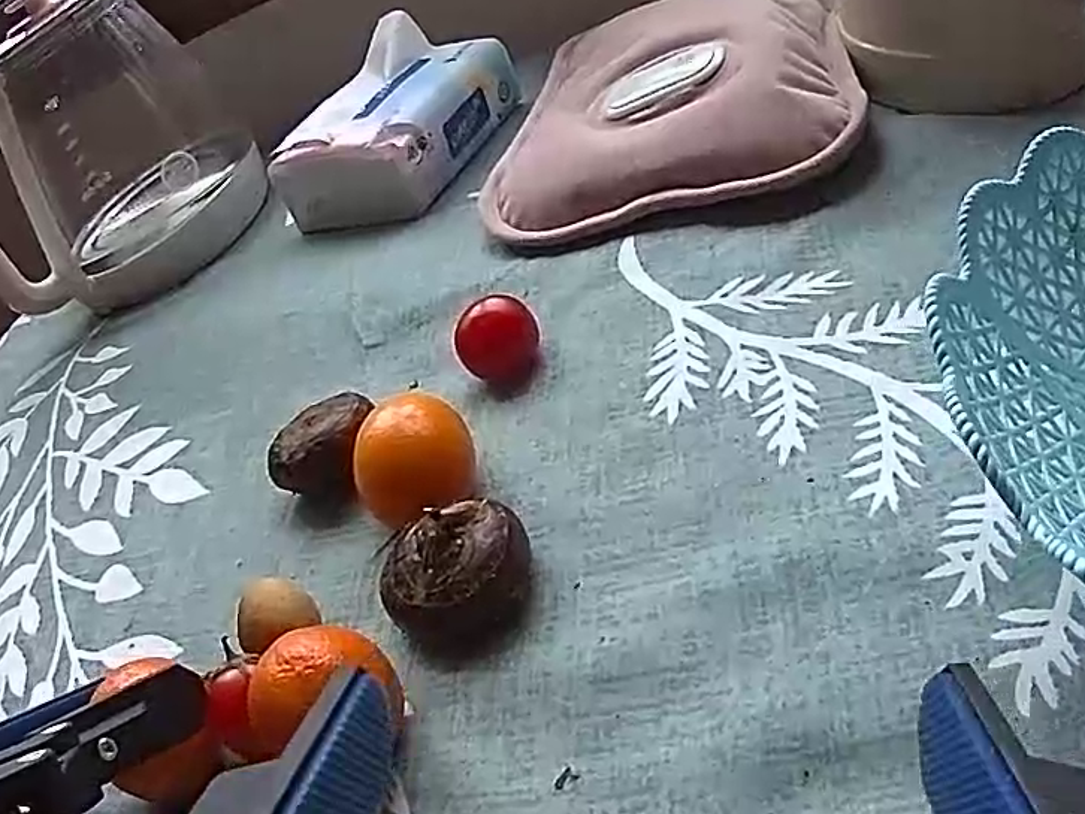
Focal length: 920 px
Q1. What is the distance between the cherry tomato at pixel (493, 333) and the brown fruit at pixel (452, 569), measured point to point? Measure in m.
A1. 0.105 meters

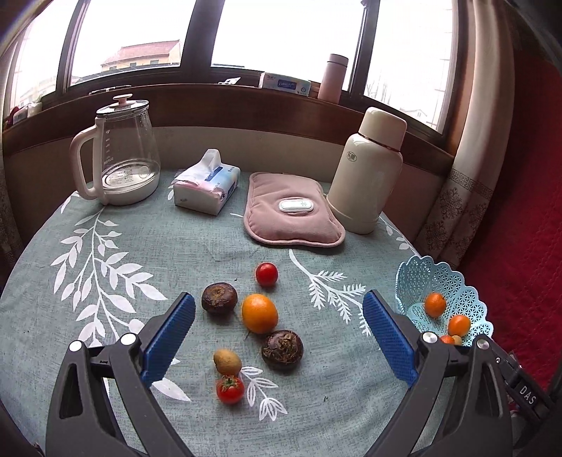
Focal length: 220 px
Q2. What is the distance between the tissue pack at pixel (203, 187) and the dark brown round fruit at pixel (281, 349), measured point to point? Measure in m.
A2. 0.280 meters

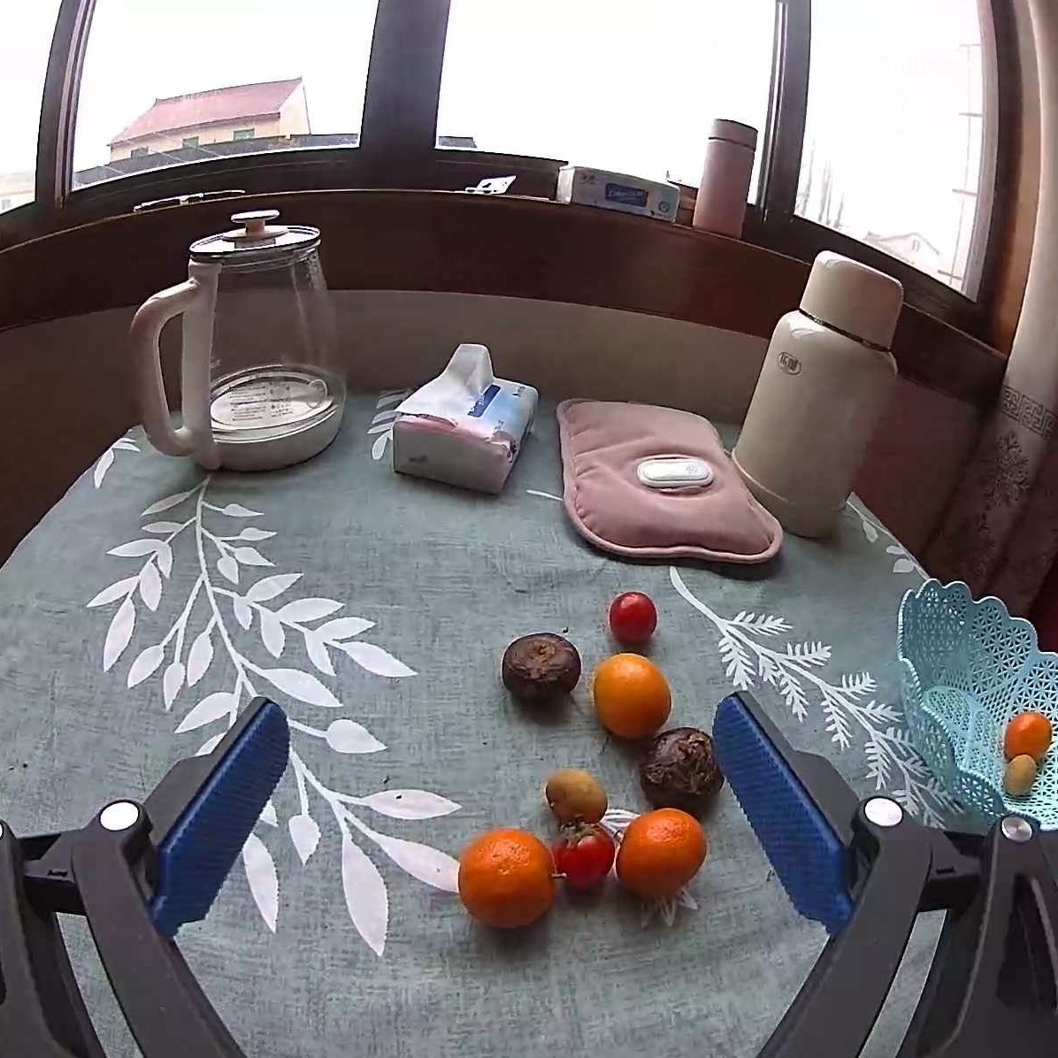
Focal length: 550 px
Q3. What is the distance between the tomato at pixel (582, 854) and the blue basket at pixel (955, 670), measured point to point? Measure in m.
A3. 0.336 meters

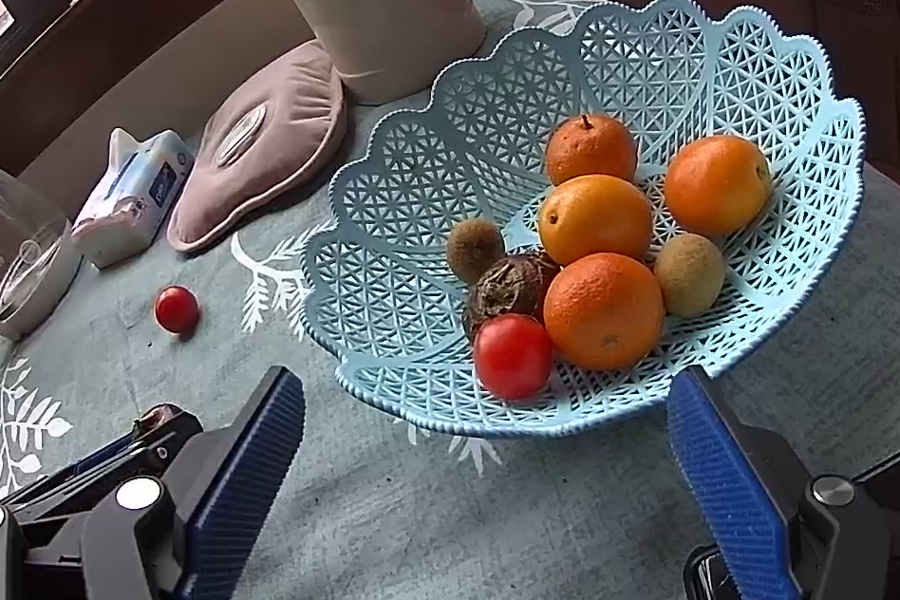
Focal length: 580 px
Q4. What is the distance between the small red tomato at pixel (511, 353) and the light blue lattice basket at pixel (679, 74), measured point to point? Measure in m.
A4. 0.157 meters

